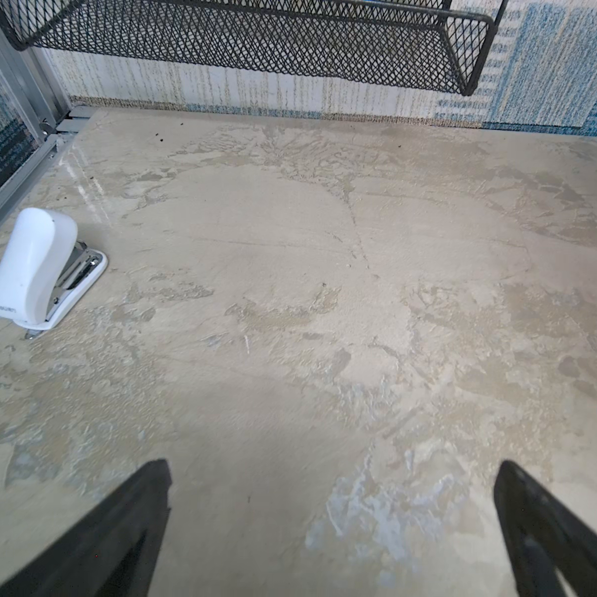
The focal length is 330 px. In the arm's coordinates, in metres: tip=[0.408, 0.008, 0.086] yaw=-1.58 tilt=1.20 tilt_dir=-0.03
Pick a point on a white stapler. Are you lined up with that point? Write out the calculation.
White stapler: pixel (36, 269)
Where the gripper would land, going straight down: (316, 527)
Gap right in the picture ≈ -0.151 m
Gap up in the picture ≈ 0.103 m
Picture right, in the arm's axes = (cos(yaw), sin(yaw)) = (cos(-1.58), sin(-1.58)) = (-0.009, -1.000)
Picture up, in the arm's axes = (-sin(yaw), cos(yaw)) = (1.000, -0.009)
Move = gap right · picture right + gap up · picture up = -0.151 · (-0.009, -1.000) + 0.103 · (1.000, -0.009) = (0.104, 0.150) m
Goal = tip + move = (0.408, 0.008) + (0.104, 0.150) = (0.512, 0.158) m
Length of the move = √(0.104² + 0.150²) = 0.183 m
Lined up (within 0.02 m)? 0.183 ≥ 0.02, so no
